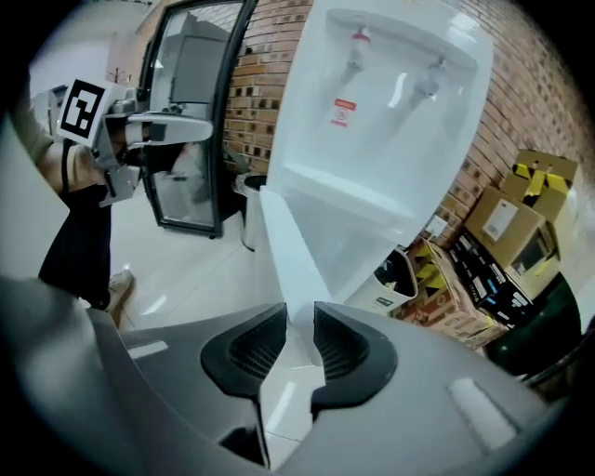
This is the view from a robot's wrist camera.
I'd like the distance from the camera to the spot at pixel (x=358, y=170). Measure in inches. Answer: About 8.5 inches.
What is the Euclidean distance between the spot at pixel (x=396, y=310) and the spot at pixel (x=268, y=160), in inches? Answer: About 35.7 inches.
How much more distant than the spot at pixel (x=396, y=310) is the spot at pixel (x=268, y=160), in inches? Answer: About 7.3 inches.
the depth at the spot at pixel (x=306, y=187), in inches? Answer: About 9.0 inches.
